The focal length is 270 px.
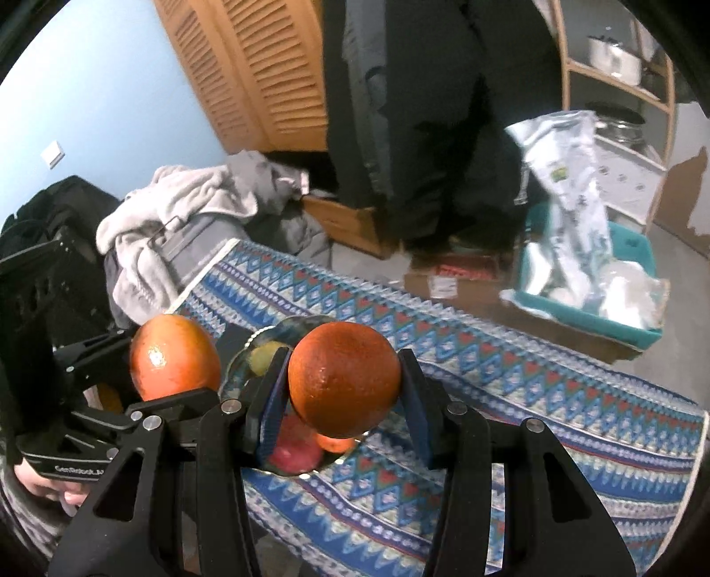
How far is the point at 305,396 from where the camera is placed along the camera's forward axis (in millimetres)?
94

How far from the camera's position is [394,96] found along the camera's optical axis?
0.38 metres

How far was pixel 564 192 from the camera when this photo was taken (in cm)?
31.4

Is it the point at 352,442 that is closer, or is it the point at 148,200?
the point at 352,442

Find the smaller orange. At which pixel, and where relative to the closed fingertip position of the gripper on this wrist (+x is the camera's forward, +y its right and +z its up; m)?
(344, 377), offset (-0.037, -0.001, 0.005)

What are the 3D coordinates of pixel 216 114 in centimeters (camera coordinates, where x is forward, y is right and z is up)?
(88.5, -52.8, 71.7)

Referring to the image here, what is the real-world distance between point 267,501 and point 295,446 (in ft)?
0.39

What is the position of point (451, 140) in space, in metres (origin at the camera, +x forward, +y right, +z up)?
(0.403, 0.188, 0.257)

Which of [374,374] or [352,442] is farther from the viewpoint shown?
[352,442]

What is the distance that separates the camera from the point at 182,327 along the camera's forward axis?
14.3 centimetres

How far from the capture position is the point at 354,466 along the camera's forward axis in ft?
0.94

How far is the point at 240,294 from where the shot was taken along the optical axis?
1.779 feet

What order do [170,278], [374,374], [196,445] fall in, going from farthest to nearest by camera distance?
[170,278]
[374,374]
[196,445]

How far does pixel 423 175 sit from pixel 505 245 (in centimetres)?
40.0

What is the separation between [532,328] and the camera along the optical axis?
0.42 meters

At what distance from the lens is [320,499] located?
0.886 feet

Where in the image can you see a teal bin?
[630, 320]

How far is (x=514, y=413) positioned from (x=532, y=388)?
0.04 metres

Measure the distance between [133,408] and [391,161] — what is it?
0.54 m
